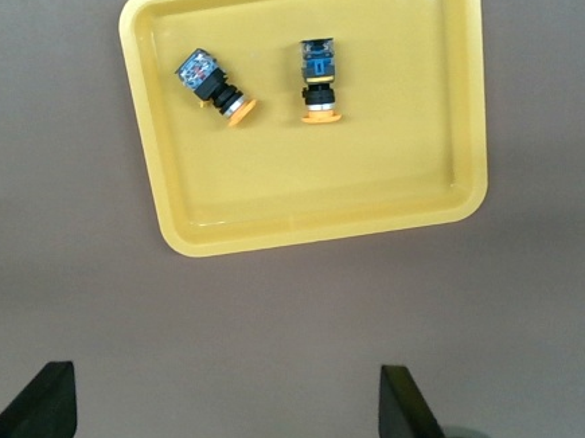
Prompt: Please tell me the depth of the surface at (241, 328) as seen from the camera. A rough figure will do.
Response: 59 cm

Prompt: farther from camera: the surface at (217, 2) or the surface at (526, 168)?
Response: the surface at (526, 168)

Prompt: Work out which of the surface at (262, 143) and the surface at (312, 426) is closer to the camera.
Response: the surface at (262, 143)

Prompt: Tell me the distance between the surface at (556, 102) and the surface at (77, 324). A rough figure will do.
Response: 56 cm

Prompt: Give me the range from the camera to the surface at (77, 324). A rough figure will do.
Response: 58 cm

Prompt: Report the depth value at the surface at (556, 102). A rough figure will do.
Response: 53 cm

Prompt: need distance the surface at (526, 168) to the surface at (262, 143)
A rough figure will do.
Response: 28 cm

